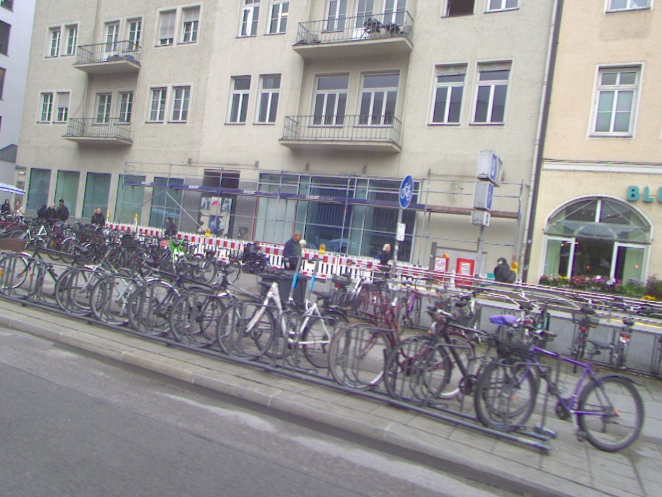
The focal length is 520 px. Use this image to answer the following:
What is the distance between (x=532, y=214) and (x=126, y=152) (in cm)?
2008

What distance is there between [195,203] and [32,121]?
14.3 meters

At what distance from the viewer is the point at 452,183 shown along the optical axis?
1992cm

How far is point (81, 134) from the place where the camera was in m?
28.8

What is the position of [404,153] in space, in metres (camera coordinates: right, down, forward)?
(2.81, -3.54, 20.77)

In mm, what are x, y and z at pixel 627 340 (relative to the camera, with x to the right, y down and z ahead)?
(4477, 1342, 8504)

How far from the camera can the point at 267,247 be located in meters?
21.4

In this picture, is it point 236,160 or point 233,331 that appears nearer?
point 233,331

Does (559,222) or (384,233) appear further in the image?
(384,233)

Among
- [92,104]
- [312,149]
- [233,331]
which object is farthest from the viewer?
[92,104]

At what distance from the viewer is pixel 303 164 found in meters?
22.6

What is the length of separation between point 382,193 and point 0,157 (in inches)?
1220

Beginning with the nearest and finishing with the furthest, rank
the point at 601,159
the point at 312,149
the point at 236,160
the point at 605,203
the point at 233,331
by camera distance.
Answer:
the point at 233,331
the point at 601,159
the point at 605,203
the point at 312,149
the point at 236,160

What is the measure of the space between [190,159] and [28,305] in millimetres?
18512

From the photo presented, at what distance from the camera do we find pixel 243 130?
946 inches

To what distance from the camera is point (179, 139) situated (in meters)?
25.6

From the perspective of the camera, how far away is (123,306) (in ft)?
23.8

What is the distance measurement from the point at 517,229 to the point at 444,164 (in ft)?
11.5

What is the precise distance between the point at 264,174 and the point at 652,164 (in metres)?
14.3

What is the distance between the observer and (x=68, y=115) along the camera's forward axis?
2938 cm

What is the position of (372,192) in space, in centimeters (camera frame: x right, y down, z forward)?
(161, -213, 2130)

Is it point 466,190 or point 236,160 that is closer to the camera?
point 466,190

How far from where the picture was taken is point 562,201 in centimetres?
1844
